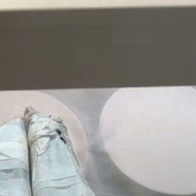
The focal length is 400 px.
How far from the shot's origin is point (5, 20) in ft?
0.949

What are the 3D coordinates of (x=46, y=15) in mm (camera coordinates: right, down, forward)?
(-38, -59, 295)

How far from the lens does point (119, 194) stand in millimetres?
704

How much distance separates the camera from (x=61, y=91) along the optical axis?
31.47 inches

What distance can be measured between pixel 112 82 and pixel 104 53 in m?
0.050

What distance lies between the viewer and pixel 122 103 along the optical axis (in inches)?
31.11

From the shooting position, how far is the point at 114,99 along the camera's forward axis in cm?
79.0

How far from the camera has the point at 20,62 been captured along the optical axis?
0.337 m

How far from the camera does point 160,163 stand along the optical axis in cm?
72.8

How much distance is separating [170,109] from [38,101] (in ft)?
0.809

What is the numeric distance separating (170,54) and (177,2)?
0.192 ft

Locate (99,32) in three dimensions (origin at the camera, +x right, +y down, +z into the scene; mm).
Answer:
(-1, -49, 321)

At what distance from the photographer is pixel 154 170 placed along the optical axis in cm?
71.7

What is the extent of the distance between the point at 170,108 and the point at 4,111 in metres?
0.312

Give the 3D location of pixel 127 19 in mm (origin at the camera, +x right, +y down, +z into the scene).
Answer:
(19, -56, 316)

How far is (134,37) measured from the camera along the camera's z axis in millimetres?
337

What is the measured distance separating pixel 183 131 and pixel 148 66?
1.391ft
